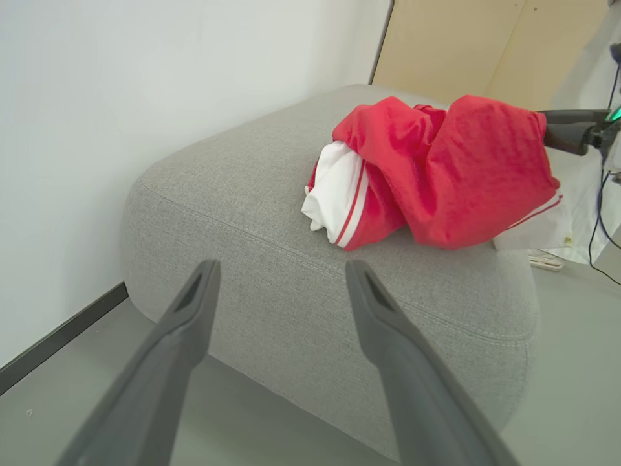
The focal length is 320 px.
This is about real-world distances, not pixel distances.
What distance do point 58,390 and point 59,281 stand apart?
16.6cm

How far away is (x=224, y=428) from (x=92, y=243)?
36.1 cm

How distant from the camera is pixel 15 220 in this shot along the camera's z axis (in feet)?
1.193

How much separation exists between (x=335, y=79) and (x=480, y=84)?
2.069 ft

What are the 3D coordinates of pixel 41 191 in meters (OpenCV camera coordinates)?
(-0.353, -0.054, 0.378)

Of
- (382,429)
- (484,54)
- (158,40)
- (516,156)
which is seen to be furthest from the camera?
(484,54)

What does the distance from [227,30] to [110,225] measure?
1.332ft

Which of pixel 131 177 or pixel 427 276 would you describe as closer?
pixel 427 276

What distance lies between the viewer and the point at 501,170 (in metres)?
0.284

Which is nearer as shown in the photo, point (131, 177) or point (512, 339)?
point (512, 339)

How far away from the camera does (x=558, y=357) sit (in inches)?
28.15

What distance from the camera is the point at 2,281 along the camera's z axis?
378 millimetres

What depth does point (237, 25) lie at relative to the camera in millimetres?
560

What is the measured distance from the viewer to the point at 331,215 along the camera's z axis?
32.1cm

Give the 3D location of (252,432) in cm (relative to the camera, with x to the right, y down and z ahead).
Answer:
(-8.8, 30.4, 47.6)

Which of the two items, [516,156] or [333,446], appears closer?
[516,156]

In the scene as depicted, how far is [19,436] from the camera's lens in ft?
1.269

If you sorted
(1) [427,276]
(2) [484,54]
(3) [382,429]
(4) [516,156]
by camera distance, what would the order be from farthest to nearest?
(2) [484,54] > (3) [382,429] > (1) [427,276] > (4) [516,156]

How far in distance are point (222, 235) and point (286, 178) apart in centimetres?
11.1

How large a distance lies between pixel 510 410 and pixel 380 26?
1.428 m

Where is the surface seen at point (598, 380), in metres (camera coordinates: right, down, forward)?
(0.618, 0.317, 0.682)

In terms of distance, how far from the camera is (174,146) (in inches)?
22.31

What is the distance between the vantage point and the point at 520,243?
0.335 m
